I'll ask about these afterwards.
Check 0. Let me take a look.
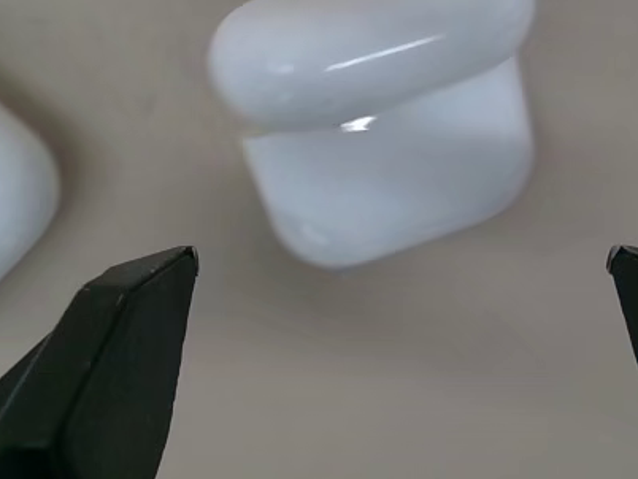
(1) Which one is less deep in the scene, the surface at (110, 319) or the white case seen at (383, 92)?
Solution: surface at (110, 319)
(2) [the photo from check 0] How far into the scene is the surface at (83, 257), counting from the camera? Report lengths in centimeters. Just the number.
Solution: 11.3
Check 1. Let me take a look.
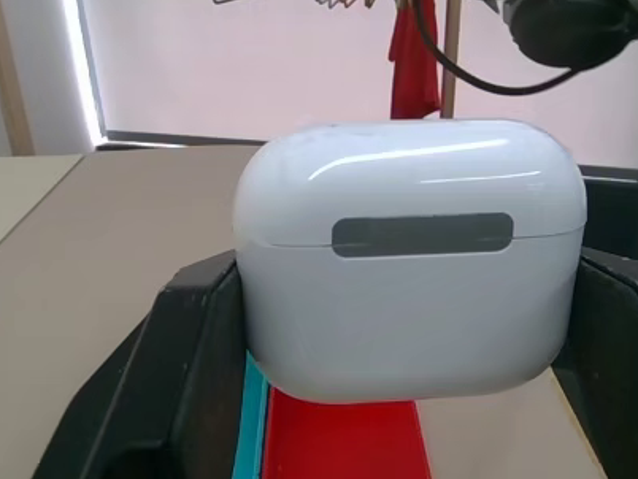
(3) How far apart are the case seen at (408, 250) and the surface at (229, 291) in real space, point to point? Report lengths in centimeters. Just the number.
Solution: 2.6
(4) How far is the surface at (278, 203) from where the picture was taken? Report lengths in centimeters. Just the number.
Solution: 8.4
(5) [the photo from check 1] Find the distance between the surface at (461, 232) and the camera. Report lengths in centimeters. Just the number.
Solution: 8.4
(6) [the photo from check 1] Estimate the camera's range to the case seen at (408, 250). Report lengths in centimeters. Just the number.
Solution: 8.5
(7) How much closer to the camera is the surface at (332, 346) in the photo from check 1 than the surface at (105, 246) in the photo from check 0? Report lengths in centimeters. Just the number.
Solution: 2.3
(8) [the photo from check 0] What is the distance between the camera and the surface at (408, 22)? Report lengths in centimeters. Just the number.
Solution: 9.1
